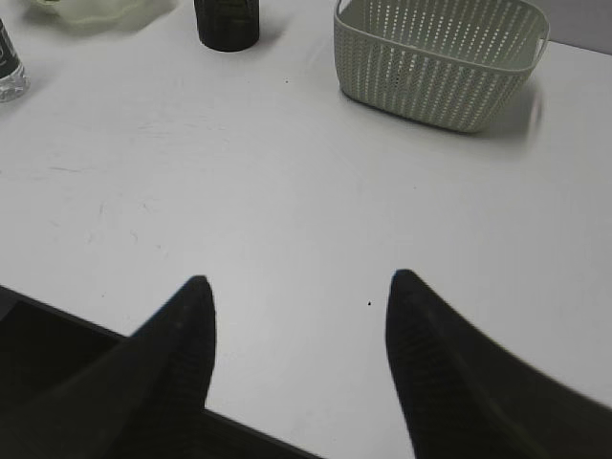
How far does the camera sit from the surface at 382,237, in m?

The surface at 382,237 sits about 0.409 m away.

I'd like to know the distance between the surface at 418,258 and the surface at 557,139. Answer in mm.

They're about 228 mm apart.

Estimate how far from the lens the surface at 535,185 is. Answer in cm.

45.4 cm or so.

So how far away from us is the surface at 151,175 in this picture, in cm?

About 44.4 cm.

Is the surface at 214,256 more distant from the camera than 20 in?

no

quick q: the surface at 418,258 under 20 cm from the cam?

no

